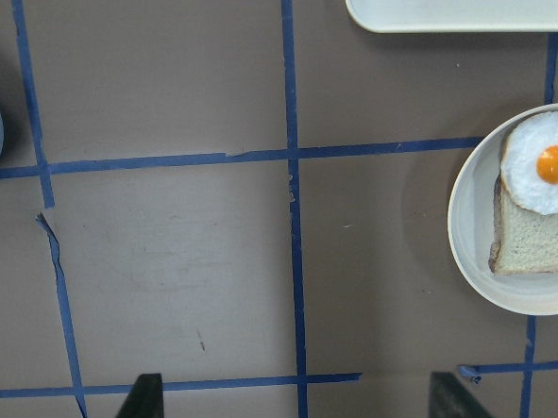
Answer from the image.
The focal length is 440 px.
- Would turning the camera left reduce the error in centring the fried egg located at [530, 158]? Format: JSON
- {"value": "no"}
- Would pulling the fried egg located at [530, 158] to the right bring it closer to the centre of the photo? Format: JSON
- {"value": "no"}
